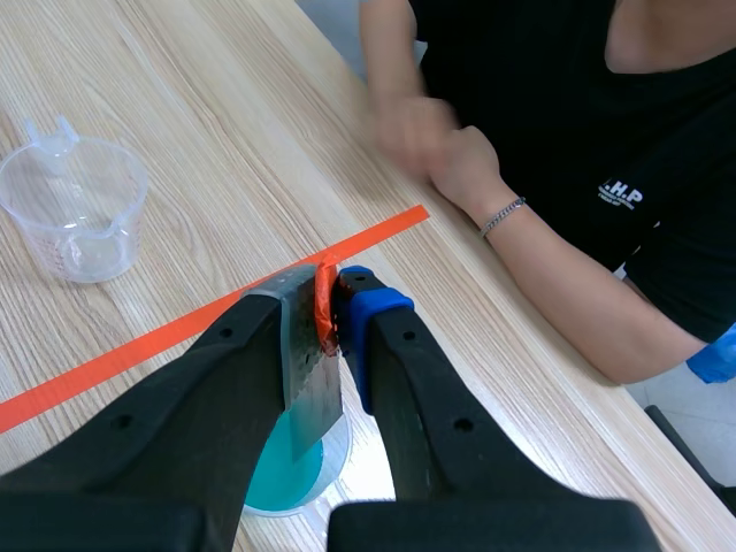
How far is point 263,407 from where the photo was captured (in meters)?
0.10

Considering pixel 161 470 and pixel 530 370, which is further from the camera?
pixel 530 370

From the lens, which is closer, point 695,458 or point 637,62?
point 637,62

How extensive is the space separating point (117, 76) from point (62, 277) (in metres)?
0.26

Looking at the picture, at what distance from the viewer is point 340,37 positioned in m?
0.84

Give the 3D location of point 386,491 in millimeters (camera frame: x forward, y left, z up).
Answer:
(375, -10, -182)

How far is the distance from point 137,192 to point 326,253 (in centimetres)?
17.9

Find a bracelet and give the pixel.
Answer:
(504, 214)

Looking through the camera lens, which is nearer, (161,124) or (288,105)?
(161,124)

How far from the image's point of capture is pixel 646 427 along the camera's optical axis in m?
0.49

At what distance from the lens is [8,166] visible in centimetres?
30.9

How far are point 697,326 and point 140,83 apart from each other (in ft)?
2.08

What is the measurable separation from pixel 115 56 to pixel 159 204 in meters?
0.20

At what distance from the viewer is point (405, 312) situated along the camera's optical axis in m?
0.10

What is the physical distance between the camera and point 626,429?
47.8 cm

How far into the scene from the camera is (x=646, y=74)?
0.41 m

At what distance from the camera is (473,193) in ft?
1.68

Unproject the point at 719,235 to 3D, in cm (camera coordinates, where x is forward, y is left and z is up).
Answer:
(40.5, -31.4, 3.5)
